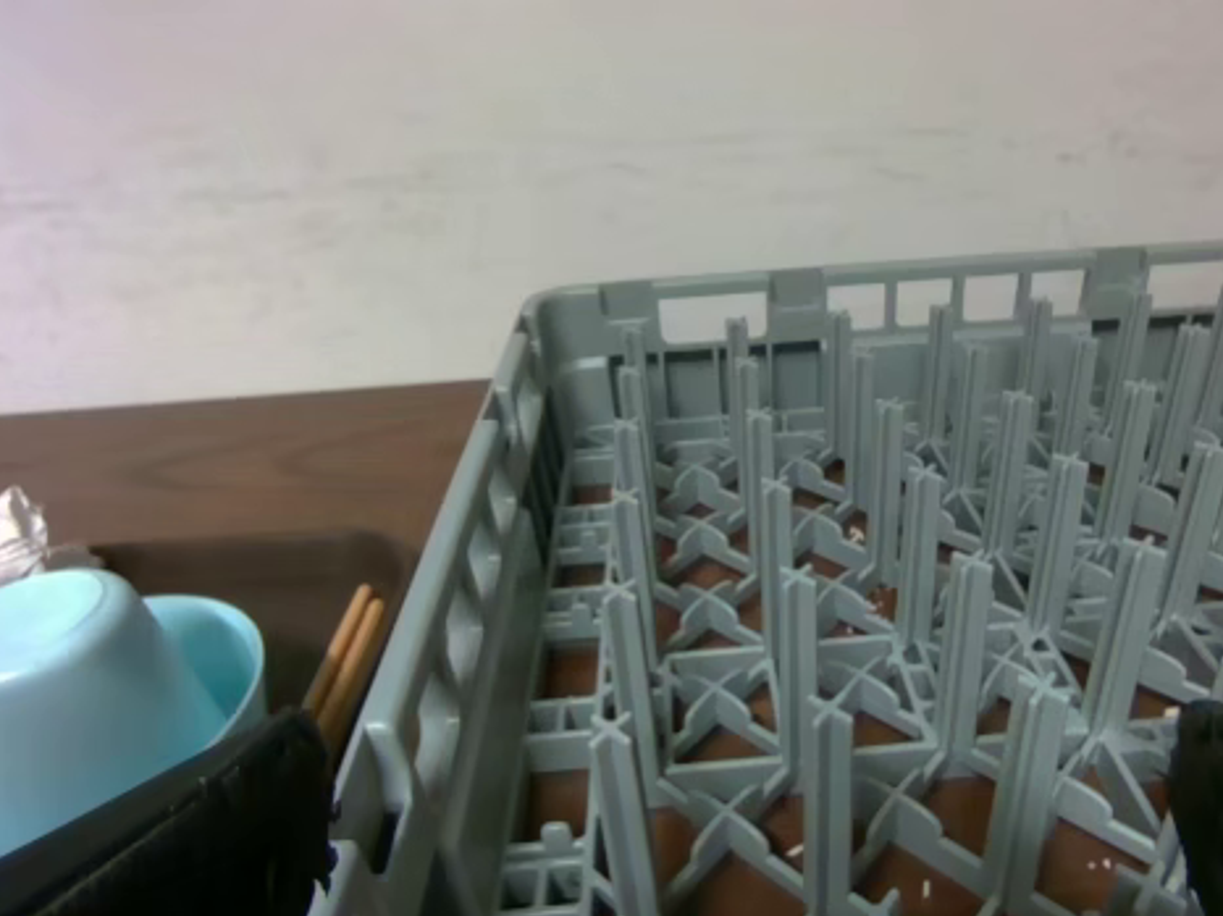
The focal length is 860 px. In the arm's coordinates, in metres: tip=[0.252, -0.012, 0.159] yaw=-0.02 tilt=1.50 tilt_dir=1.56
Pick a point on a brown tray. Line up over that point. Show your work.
Brown tray: at (287, 576)
Spot straight below the gripper: below the picture
Error right in the picture ≈ -0.231 m
Error up in the picture ≈ 0.270 m
Picture right, in the arm's axes = (cos(yaw), sin(yaw)) = (cos(-0.02), sin(-0.02)) = (1.000, -0.020)
Picture up, in the arm's axes = (-sin(yaw), cos(yaw)) = (0.020, 1.000)
Move = error right · picture right + error up · picture up = -0.231 · (1.000, -0.020) + 0.270 · (0.020, 1.000) = (-0.226, 0.275) m
New position = tip + move = (0.252, -0.012) + (-0.226, 0.275) = (0.026, 0.263) m
Length of the move = √((-0.226)² + 0.275²) = 0.356 m
Lined up already (within 0.02 m)? 0.356 ≥ 0.02, so no
